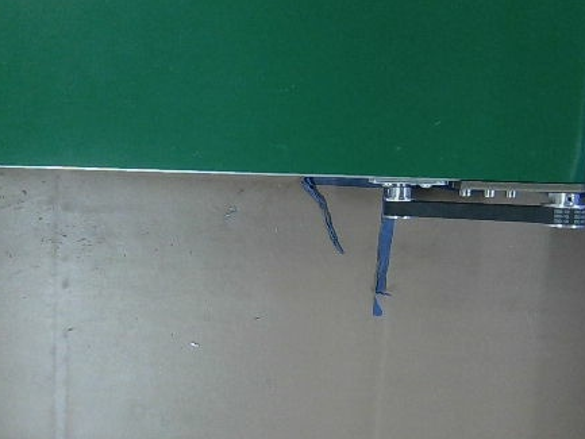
how much further back is the point at (308,345) compared to the point at (189,2)
A: 84 millimeters B: 147 millimeters
A: 84 millimeters
Can you tell me whether the point at (288,62) or the point at (33,339) is closer to the camera?
A: the point at (33,339) B: the point at (288,62)
B: the point at (288,62)
Which of these two is further from the camera: the point at (270,285), the point at (373,27)?
A: the point at (270,285) B: the point at (373,27)
A: the point at (270,285)
Not the pixel distance, the real one: how far is the point at (308,345) from the point at (288,62)?
A: 212 millimeters B: 78 millimeters C: 348 millimeters D: 129 millimeters
A: 212 millimeters
Can you estimate how far the point at (270,285) is from the point at (373,27)?
A: 326 millimeters B: 198 millimeters
B: 198 millimeters
How far is it from the point at (2,368) over to the point at (33,339)?
A: 20 millimeters B: 36 millimeters
B: 36 millimeters
What distance separates the point at (2,368) from the camera?
A: 60 millimeters B: 120 millimeters C: 488 millimeters D: 243 millimeters
C: 488 millimeters
